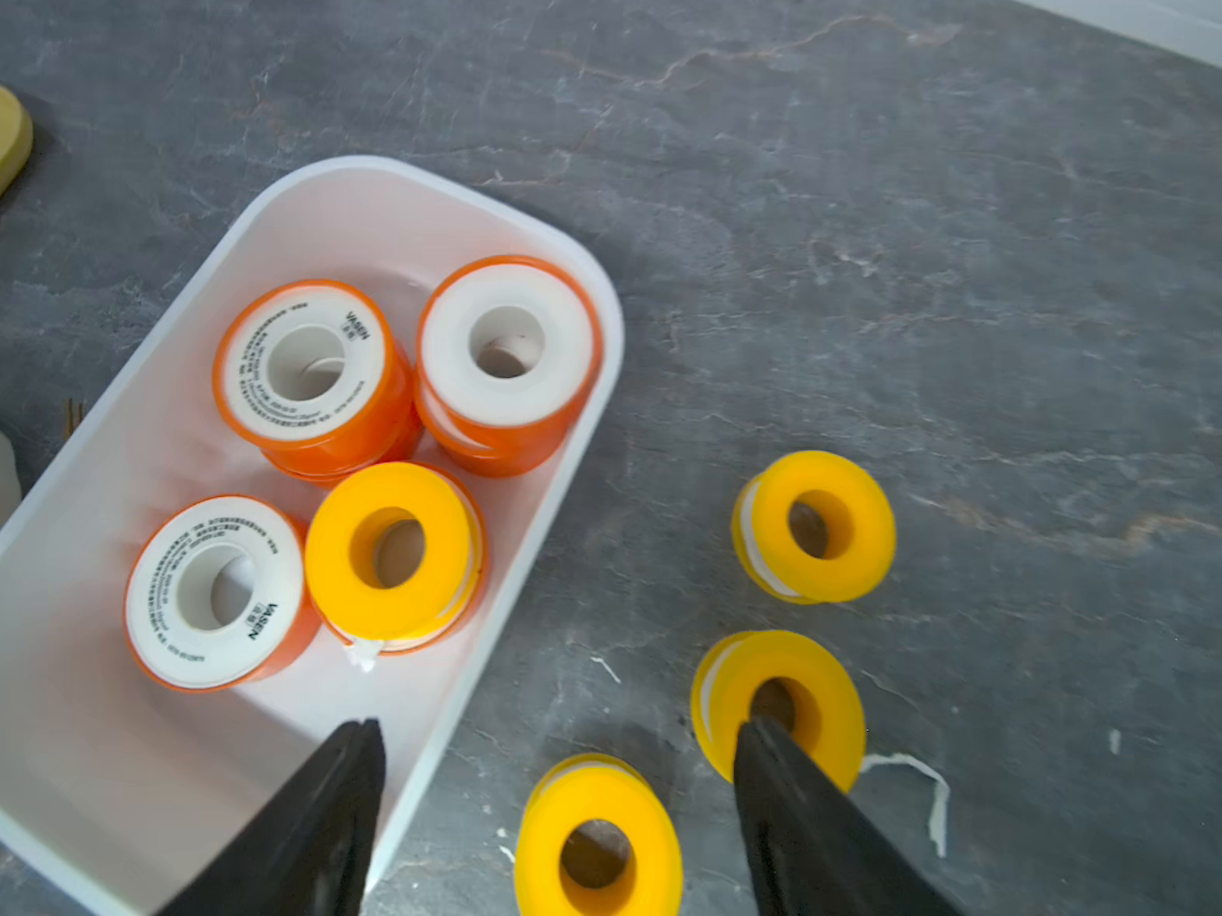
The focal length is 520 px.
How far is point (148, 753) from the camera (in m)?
0.20
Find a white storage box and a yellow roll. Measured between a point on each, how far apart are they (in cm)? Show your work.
White storage box: at (107, 771), depth: about 18.5 cm
Yellow roll: at (591, 787), depth: about 18.8 cm
Difference in the image plane: about 17.1 cm
Depth difference = 18.8 - 18.5 = 0.3 cm
Straight-line distance = sqrt(difference in the image plane^2 + depth difference^2) = sqrt(17.1^2 + 0.3^2) = 17.1 cm
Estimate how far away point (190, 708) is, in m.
0.22
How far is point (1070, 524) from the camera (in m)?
0.24
